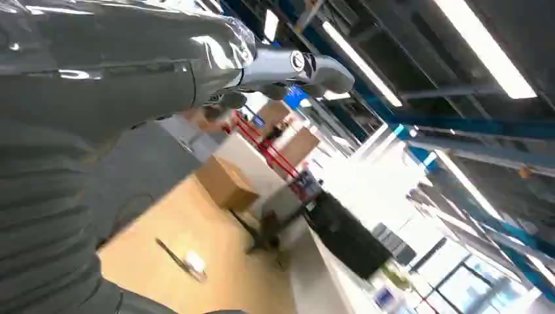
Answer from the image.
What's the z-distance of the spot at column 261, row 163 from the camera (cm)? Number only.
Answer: 140.2
